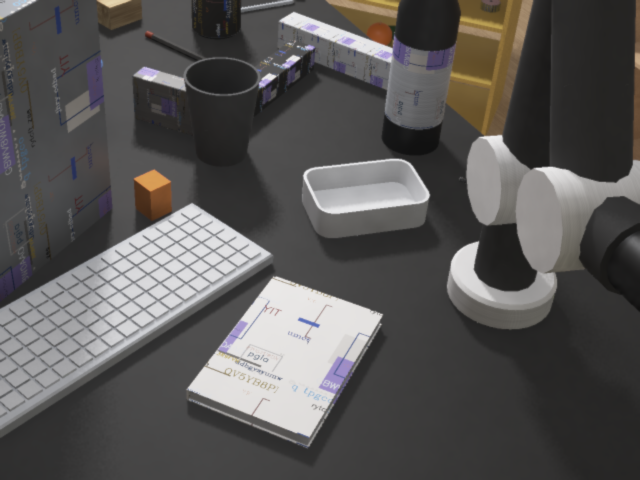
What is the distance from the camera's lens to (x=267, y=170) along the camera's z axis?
1.227 meters

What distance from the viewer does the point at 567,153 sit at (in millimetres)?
798

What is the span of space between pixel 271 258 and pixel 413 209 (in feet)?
0.588

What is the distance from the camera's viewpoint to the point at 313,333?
0.987m

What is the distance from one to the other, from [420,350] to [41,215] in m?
0.414

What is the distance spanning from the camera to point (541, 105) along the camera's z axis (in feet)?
2.912

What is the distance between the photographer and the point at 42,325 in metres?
0.966

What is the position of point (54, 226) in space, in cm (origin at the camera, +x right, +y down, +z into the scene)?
(-28.2, -1.4, 105.2)

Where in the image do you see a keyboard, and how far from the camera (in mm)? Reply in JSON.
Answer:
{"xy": [115, 307], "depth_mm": 995}

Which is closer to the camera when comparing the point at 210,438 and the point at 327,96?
the point at 210,438

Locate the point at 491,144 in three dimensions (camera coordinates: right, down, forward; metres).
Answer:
(0.163, -0.091, 0.940)

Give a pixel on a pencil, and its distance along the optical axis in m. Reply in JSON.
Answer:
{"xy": [174, 46], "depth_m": 1.442}

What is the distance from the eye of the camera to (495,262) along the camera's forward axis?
1.009 m

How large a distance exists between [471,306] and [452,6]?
0.369 metres

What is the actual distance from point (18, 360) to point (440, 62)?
602 millimetres

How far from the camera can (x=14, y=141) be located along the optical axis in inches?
37.16

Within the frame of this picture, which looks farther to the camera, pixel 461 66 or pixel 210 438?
pixel 461 66

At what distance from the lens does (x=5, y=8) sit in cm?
88.7
